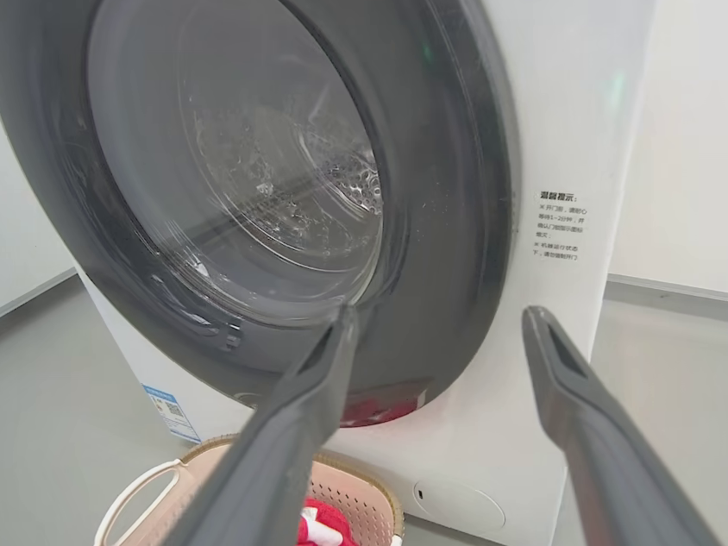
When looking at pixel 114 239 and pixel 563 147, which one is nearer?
pixel 563 147

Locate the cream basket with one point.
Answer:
(139, 505)

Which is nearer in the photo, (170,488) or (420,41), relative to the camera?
(420,41)

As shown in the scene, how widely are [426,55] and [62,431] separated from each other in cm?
85.9

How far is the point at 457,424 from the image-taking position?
38.1 cm

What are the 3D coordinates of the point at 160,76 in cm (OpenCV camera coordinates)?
(-16.4, -15.9, 36.6)

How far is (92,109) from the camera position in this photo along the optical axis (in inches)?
15.59

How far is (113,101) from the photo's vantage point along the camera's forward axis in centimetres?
38.9

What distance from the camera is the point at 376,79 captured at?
219 millimetres

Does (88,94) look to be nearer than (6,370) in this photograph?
Yes

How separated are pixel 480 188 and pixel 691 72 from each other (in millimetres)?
633

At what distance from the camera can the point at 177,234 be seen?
0.45 metres

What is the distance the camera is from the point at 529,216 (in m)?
0.25

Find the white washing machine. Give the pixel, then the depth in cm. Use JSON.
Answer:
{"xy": [561, 142], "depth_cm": 22.0}

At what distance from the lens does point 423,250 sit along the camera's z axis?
0.822 feet

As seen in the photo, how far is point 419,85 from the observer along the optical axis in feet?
0.67

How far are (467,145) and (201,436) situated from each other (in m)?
0.60

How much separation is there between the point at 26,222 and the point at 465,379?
111.7 cm

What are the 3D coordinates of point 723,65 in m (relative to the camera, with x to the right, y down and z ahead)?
(0.530, -0.309, 0.557)
